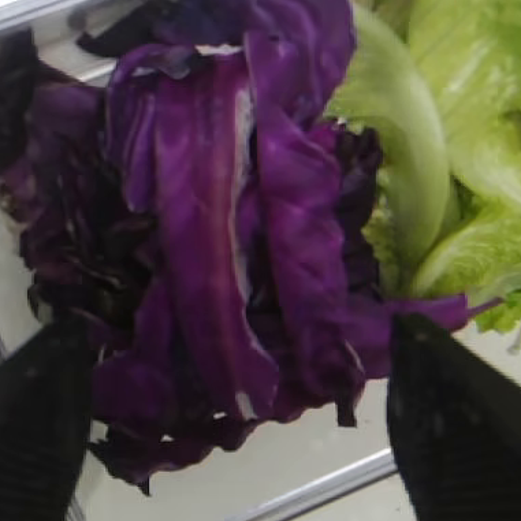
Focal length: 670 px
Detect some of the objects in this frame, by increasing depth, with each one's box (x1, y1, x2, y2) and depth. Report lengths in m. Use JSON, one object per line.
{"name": "green lettuce", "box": [328, 4, 451, 268], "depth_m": 0.167}
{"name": "green lettuce", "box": [362, 168, 402, 295], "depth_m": 0.187}

